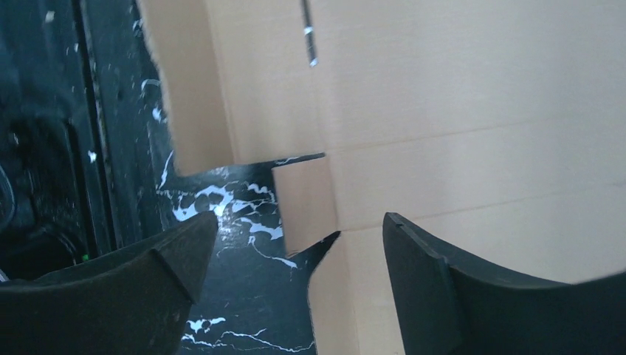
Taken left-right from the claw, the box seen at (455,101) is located 0.113 metres right.
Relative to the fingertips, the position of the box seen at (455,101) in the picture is higher.
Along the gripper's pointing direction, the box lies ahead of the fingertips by 0.111 metres.
